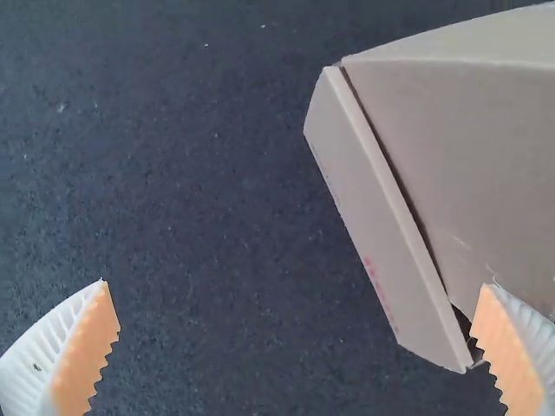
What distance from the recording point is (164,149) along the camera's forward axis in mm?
247

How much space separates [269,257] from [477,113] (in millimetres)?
162

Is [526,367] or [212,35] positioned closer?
[526,367]

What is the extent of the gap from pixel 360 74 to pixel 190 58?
0.133 m

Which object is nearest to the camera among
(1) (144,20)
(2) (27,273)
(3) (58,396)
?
(3) (58,396)

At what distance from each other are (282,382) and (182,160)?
13.0 centimetres

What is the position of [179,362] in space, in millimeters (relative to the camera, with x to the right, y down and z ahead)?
(-63, 78, 238)

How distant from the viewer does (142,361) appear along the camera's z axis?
0.236 meters

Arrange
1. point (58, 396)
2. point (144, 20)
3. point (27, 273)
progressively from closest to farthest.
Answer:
point (58, 396) < point (27, 273) < point (144, 20)

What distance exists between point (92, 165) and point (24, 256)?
69 millimetres

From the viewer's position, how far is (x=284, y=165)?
25.3cm

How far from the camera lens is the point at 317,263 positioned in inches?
9.85

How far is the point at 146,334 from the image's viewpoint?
0.779 ft

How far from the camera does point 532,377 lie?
0.085 meters

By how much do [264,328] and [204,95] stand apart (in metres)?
0.130

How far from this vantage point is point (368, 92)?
0.517 ft

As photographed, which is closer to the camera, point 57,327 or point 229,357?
point 57,327

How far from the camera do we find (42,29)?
245 mm

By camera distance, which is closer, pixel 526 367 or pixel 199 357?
pixel 526 367

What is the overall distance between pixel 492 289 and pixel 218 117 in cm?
17.9

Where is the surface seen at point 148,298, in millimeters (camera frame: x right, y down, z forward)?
(-80, 43, 239)

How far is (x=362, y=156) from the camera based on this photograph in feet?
0.569

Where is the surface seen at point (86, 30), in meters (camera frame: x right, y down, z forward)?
(-0.132, -0.116, 0.248)
